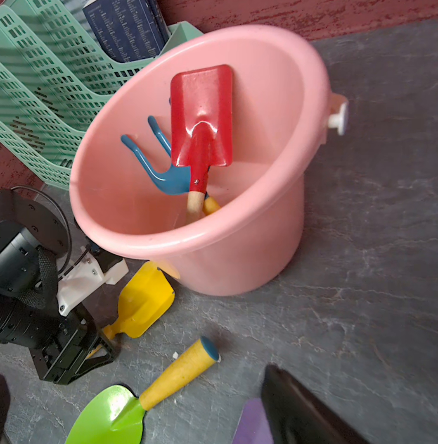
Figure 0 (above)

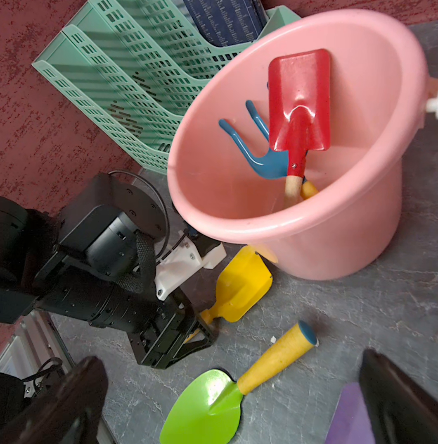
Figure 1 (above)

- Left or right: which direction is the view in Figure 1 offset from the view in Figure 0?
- left
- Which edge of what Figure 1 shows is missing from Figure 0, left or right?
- left
